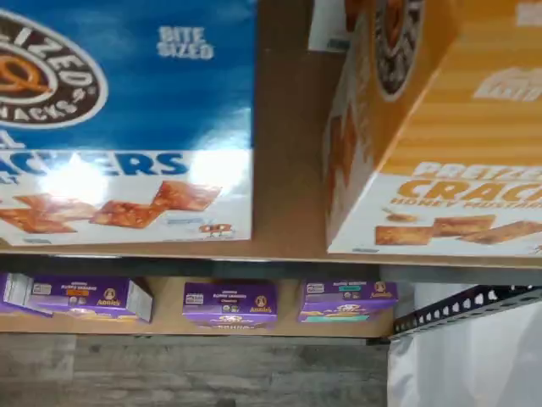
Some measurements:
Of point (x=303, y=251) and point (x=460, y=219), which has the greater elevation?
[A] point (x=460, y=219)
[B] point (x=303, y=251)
A
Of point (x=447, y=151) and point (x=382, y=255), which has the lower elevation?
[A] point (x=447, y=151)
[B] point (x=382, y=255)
B
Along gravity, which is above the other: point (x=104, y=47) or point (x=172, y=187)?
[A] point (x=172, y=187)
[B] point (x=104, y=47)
B
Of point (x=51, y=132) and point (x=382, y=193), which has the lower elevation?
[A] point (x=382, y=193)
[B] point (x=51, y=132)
A
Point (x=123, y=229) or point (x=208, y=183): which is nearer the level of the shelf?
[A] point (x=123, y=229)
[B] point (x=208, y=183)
A
